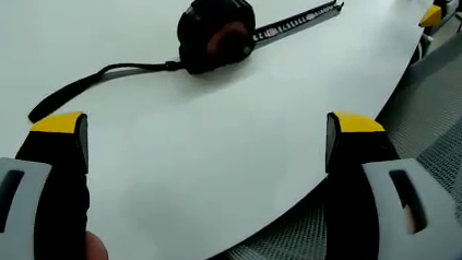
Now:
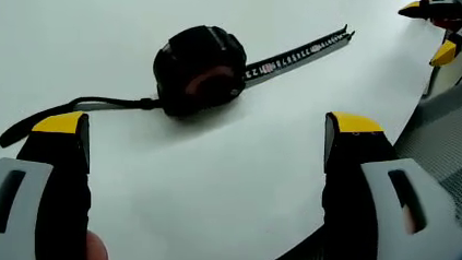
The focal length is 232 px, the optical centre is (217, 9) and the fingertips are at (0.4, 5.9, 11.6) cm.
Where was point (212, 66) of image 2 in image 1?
[230, 22]
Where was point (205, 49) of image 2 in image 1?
[223, 7]
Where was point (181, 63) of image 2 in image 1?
[203, 22]
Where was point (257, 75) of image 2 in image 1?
[262, 38]
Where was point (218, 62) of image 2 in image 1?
[235, 19]
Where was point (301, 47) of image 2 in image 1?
[298, 15]
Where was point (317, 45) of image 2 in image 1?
[311, 14]
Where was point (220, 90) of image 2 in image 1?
[234, 47]
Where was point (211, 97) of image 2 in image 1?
[227, 54]
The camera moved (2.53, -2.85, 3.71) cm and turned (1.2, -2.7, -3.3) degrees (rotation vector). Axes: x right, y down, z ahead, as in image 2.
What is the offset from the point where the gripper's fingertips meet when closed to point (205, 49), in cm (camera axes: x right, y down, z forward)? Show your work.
Match in image 1: (223, 7)
Lens distortion: small
With the camera's turn undone = (223, 7) rotated by (-1.2, 2.7, 3.3) degrees = (234, 13)
Shift in y = 13 - 49 = -36 px
Pixels from centre = 13 - 9 = 4 px
Depth = (focal length × move down - pixels from centre × move ahead) / shift = (232 × (-2.85) - 4 × 3.71) / (-36) = (-661.2 - 14.84) / (-36) = -676.04 / (-36) = 18.8 cm
Right of the camera = (x - centre x) × depth / focal length = (205 - 217) × 18.8 / 232 = -1.0 cm
Down from the camera = (y - centre y) × depth / focal length = (49 - 9) × 18.8 / 232 = 3.2 cm
Offset = (right, down, depth) - fingertips = (-1.0, 3.2, 18.8) - (0.4, 5.9, 11.6) = (-1.4, -2.7, 7.2) cm
If I closed now, would that point be between the fingertips? no
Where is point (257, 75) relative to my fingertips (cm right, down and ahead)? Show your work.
Match in image 1: (262, 38)
Lens distortion: small
With the camera's turn undone = (262, 38) rotated by (-1.2, 2.7, 3.3) degrees = (272, 46)
Shift in y = 46 - 75 = -29 px
Pixels from centre = 46 - 9 = 37 px
Depth = (focal length × move down - pixels from centre × move ahead) / shift = (232 × (-2.85) - 37 × 3.71) / (-29) = (-661.2 - 137.27) / (-29) = -798.47 / (-29) = 27.5 cm
Right of the camera ≈ 4.9 cm
Down from the camera ≈ 8.2 cm
Offset = (right, down, depth) - fingertips = (4.9, 8.2, 27.5) - (0.4, 5.9, 11.6) = (4.5, 2.3, 15.9) cm
If I closed now, would that point be between the fingertips? no
